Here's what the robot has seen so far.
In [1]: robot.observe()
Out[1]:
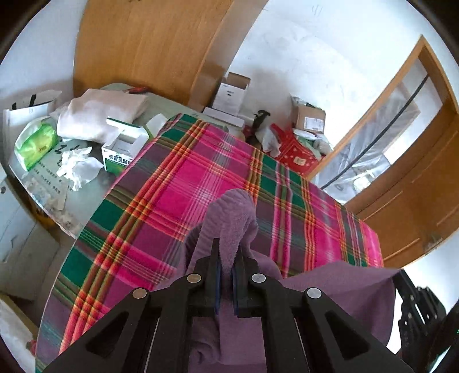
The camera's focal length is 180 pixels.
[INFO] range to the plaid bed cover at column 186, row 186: 10.3 inches
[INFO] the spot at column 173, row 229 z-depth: 8.5 inches
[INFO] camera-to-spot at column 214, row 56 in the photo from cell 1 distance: 22.7 inches
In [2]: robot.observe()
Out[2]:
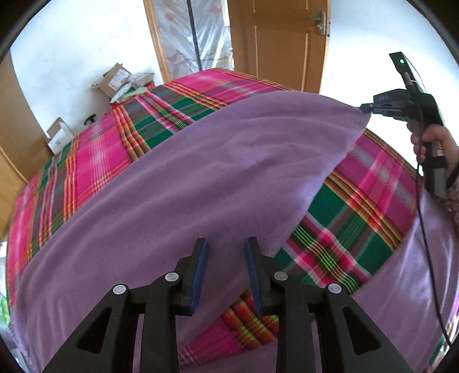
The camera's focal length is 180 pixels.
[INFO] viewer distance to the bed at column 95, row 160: 8.5 inches
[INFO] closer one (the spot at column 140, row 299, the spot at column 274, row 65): the spot at column 140, row 299
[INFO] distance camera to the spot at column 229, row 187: 5.9 inches
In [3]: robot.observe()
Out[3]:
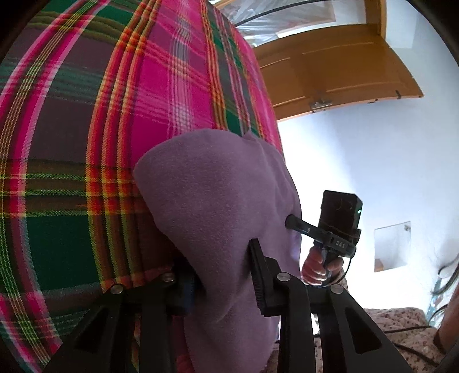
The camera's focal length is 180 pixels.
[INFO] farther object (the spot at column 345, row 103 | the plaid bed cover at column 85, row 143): the spot at column 345, row 103
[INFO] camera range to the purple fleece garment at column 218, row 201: 4.3 inches
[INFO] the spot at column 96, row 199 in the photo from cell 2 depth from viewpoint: 6.4 inches
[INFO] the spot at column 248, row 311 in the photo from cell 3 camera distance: 4.5 inches
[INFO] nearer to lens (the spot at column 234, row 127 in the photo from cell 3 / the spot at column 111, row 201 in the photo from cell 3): the spot at column 111, row 201 in the photo from cell 3
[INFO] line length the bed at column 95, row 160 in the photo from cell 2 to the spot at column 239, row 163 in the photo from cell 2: 9.0 inches
